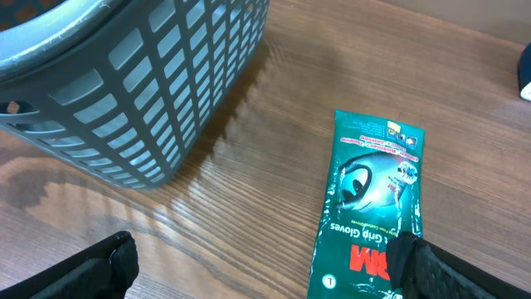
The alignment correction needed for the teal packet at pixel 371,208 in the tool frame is 138 mm right and 151 mm down.
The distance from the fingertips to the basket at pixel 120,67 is 139 mm.
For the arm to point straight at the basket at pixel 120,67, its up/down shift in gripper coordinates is 46 mm up.
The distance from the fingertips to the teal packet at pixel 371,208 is 296 mm.
